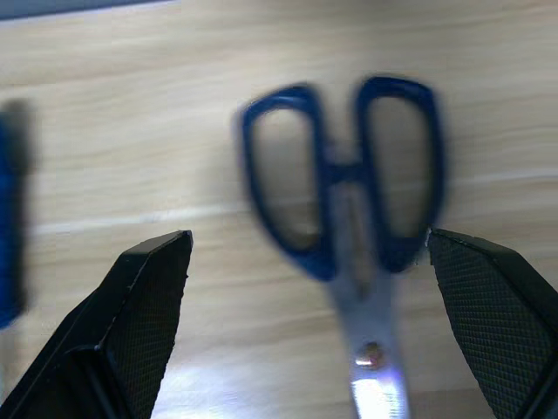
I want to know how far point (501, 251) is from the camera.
77 millimetres
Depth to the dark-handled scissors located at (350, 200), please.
143 millimetres
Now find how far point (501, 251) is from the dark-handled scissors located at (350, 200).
71 millimetres
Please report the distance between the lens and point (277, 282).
138 millimetres
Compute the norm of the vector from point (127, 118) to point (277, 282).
99 millimetres
